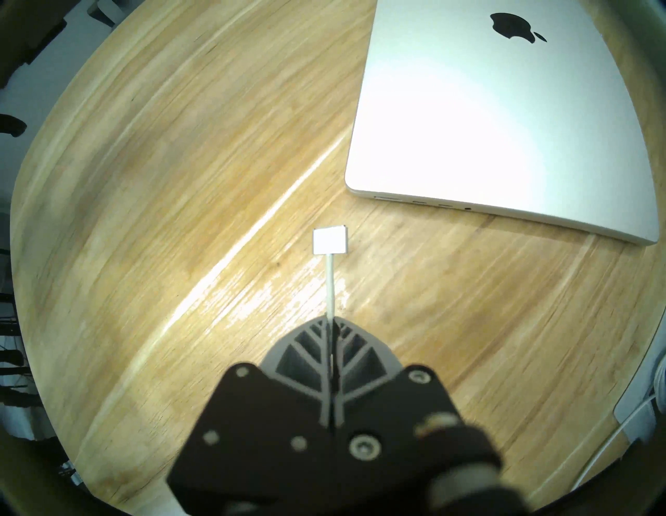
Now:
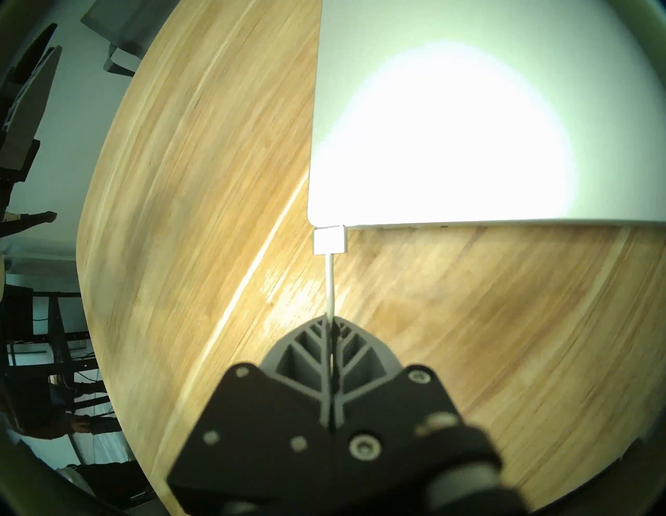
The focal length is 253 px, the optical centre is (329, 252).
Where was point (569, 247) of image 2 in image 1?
[551, 242]
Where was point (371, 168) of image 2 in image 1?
[415, 148]
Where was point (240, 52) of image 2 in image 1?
[273, 16]
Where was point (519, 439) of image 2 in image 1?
[510, 397]
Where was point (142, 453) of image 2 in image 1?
[65, 433]
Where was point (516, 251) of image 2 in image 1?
[513, 240]
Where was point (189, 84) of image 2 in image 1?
[203, 31]
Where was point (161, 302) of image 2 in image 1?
[119, 253]
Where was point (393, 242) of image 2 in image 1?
[417, 218]
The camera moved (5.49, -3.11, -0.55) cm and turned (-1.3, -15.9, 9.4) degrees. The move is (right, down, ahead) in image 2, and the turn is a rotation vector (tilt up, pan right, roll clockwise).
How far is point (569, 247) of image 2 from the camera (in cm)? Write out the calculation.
In image 1: (551, 242)
Lens distortion: too large to triangulate
Depth by eye ≈ 9.9 cm
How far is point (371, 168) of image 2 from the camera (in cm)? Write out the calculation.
In image 1: (415, 148)
Lens distortion: small
With the camera's turn undone = (415, 148) rotated by (1.3, 15.9, -9.4) degrees = (482, 105)
Parallax in x = 482 - 371 = 111 px
Pixels from centre = 482 - 329 = 153 px
Depth = (focal length · move right - pixels from centre · move ahead) / parallax = (253 · 5.49 - 153 · (-0.55)) / 111 = (1388.97 - (-84.15)) / 111 = 1473.12 / 111 = 13.3 cm
